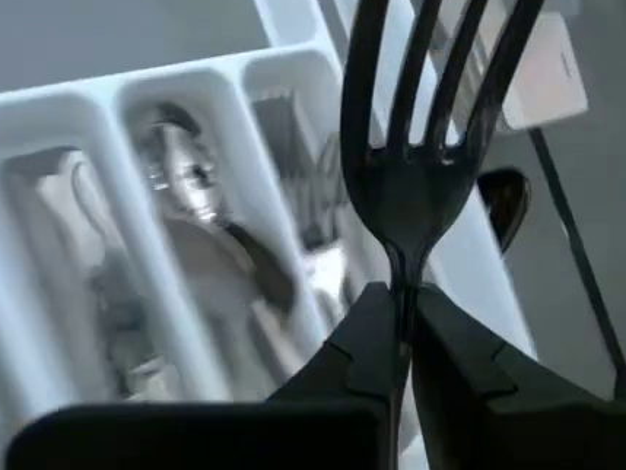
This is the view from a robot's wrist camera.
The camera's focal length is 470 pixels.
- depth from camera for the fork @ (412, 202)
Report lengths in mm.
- Depth: 100 mm.
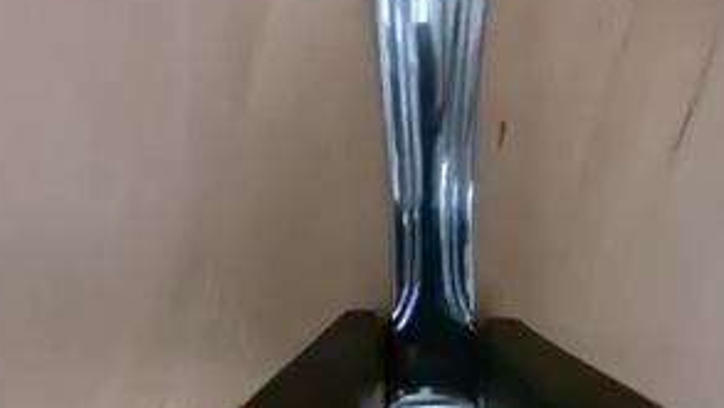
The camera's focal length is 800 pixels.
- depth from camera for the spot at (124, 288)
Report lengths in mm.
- Depth: 86 mm.
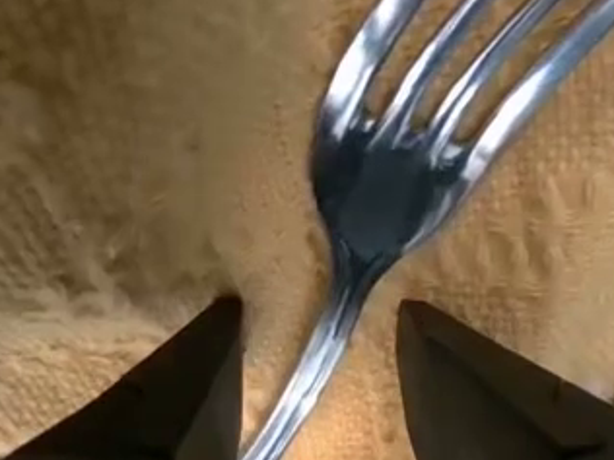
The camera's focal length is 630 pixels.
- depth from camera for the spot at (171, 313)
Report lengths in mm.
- Depth: 100 mm.
